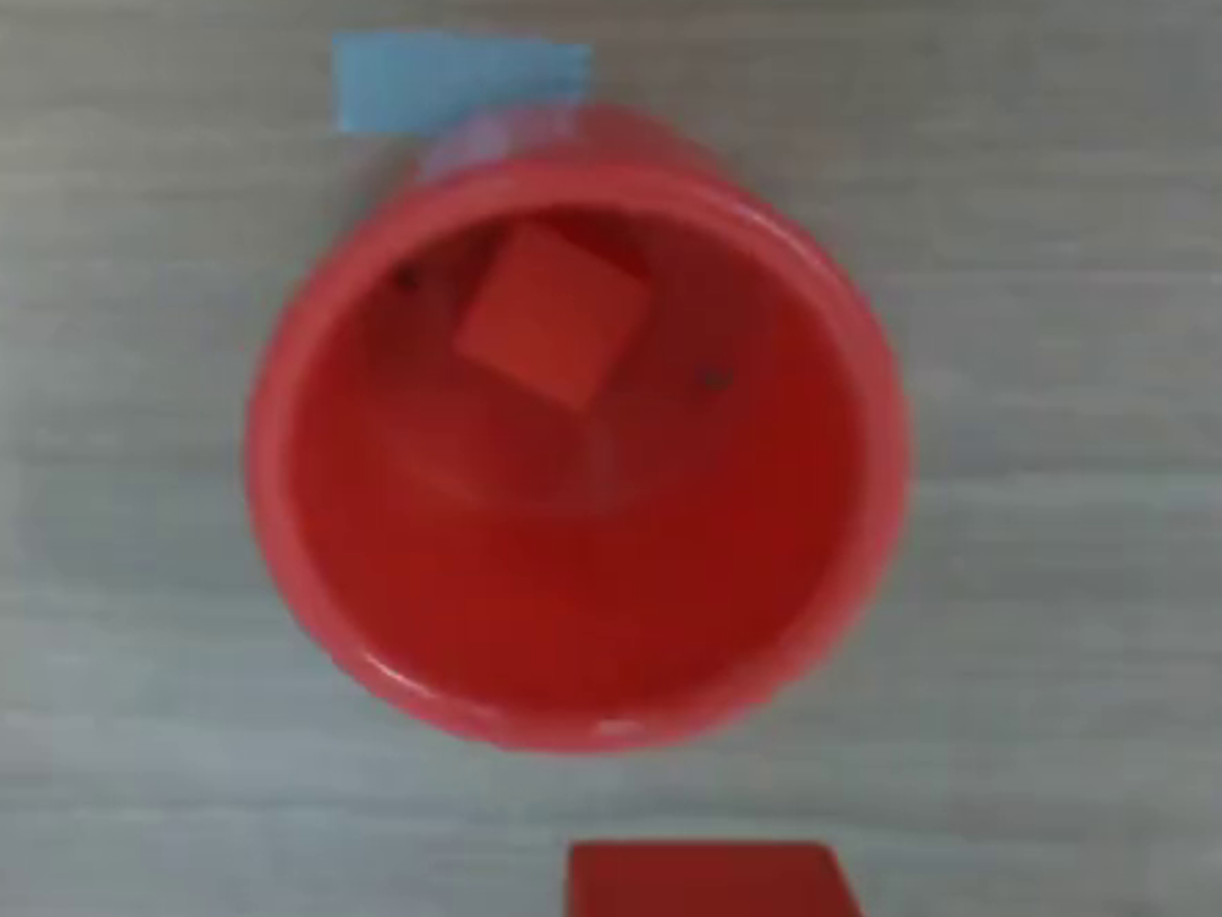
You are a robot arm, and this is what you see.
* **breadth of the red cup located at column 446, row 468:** 95 mm
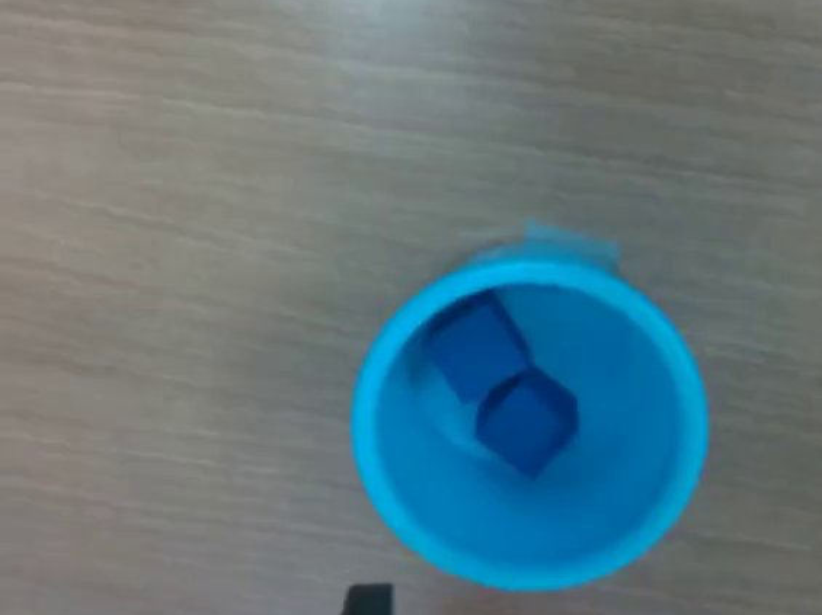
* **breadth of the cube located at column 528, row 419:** 29 mm
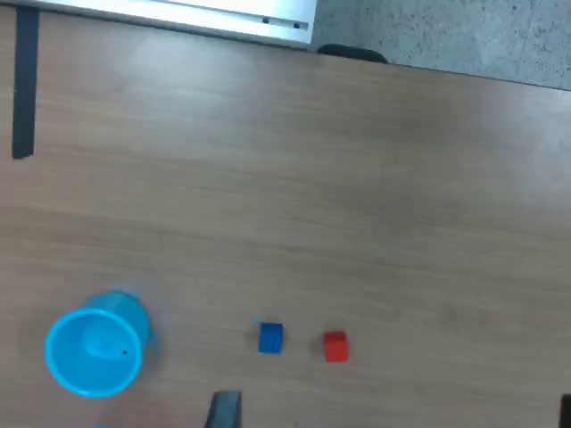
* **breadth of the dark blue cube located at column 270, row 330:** 25 mm
